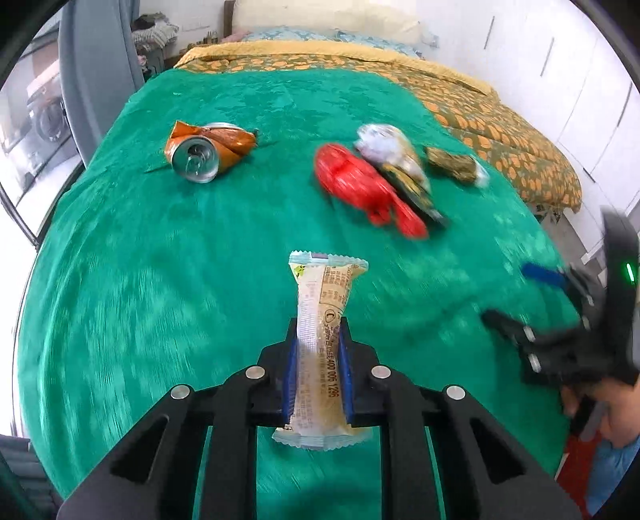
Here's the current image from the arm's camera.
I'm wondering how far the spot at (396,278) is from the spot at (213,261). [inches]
5.3

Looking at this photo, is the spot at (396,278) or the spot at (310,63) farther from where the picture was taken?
spot at (310,63)

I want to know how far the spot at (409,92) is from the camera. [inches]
18.0

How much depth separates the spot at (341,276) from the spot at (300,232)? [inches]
2.9

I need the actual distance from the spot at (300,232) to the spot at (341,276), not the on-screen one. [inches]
3.3

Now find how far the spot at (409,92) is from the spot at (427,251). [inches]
20.2

